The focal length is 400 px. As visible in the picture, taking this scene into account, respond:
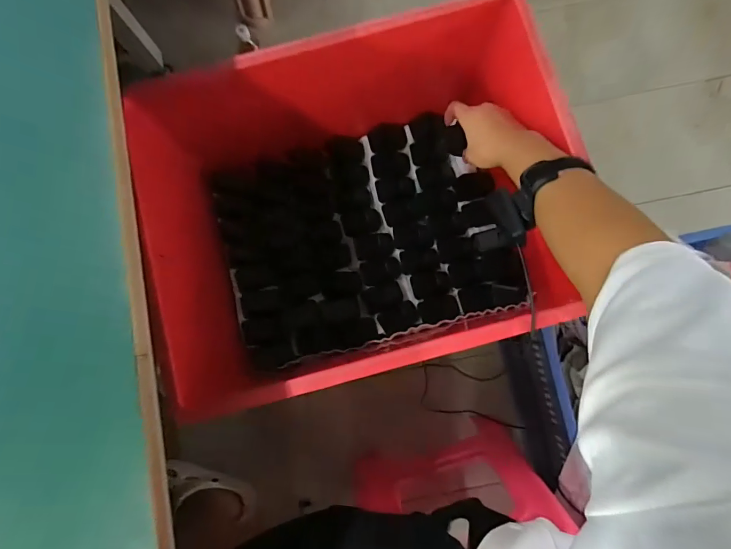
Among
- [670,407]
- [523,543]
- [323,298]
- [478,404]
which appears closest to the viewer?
[670,407]

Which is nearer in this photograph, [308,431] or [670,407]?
[670,407]

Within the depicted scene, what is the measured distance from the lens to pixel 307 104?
2.108ft

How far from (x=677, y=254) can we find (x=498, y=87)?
455mm

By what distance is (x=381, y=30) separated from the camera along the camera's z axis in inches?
20.68

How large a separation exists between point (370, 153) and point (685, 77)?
99.4cm

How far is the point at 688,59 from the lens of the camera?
111.0 centimetres

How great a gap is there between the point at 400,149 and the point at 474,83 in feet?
0.529

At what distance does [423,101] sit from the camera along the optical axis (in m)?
0.708

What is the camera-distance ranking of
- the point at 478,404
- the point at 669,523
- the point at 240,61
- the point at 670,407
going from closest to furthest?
the point at 669,523 → the point at 670,407 → the point at 240,61 → the point at 478,404

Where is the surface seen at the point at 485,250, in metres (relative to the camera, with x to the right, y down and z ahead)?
(0.207, -0.041, 0.701)

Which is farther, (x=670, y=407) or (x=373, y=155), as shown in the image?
(x=373, y=155)

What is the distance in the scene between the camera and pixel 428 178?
2.411 ft

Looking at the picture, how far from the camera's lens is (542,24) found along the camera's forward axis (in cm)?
118.6

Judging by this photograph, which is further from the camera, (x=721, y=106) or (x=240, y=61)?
(x=721, y=106)

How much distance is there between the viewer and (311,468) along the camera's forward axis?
93.4cm

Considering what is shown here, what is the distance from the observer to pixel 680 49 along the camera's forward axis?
1115mm

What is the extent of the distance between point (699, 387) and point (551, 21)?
51.32 inches

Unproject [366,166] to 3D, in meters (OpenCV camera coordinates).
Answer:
(0.001, -0.198, 0.740)

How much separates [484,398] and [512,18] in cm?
73.3

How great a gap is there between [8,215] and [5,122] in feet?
0.403

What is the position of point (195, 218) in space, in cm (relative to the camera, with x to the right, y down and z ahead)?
(-27.4, -8.9, 64.2)

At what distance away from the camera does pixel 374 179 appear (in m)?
0.736
